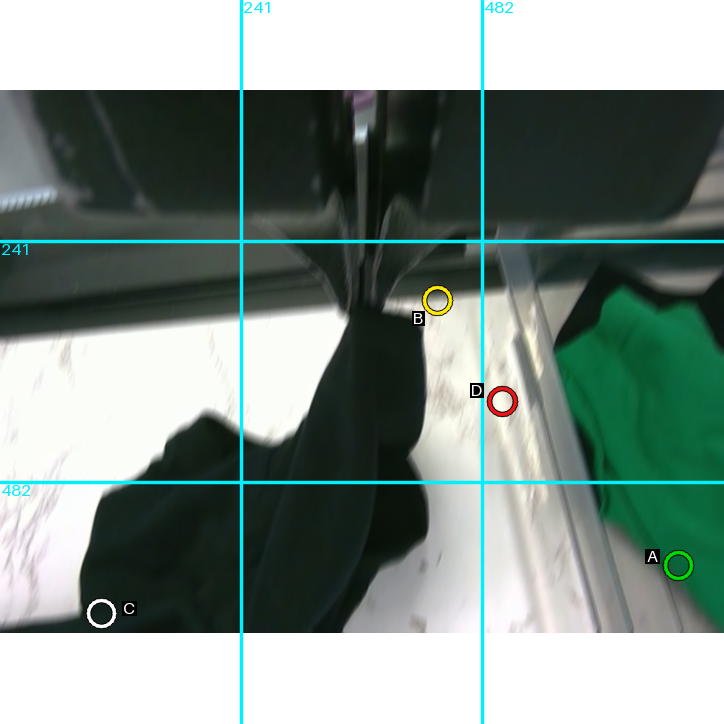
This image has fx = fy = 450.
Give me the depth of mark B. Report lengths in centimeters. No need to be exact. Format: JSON {"value_cm": 33}
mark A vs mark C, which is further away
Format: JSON {"value": "mark C"}
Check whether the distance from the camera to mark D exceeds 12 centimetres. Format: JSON {"value": true}
